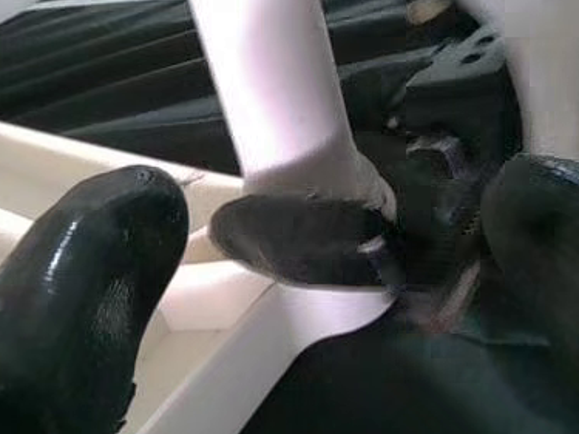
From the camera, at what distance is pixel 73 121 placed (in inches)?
16.70

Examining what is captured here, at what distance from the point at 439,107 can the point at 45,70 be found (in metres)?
0.434

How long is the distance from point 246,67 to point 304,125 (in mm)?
23

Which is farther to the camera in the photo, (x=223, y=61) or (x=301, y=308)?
(x=301, y=308)

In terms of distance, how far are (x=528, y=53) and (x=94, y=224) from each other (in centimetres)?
9.2

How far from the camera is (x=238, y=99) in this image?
17.8cm

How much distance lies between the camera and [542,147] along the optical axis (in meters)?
0.133

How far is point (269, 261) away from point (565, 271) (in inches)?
3.65

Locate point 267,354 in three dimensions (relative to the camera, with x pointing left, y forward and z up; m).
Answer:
(0.007, 0.203, -0.043)

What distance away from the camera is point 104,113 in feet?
1.387

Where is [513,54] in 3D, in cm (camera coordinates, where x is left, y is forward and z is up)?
(-4.7, 13.1, 3.4)

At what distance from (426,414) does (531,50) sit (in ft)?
0.363

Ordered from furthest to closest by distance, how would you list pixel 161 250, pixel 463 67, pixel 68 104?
1. pixel 68 104
2. pixel 463 67
3. pixel 161 250

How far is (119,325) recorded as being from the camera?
76 mm

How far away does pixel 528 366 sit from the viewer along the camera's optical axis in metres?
0.188

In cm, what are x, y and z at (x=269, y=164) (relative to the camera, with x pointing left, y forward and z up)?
(0.6, 18.3, 1.5)

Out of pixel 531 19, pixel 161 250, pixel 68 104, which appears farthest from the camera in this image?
pixel 68 104

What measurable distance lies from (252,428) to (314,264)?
0.070m

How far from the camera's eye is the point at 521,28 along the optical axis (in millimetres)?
119

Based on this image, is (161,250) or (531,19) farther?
(531,19)

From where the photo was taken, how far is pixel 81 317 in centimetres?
6.8

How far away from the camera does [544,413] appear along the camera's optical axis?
17.7 cm

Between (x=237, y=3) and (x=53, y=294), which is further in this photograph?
(x=237, y=3)
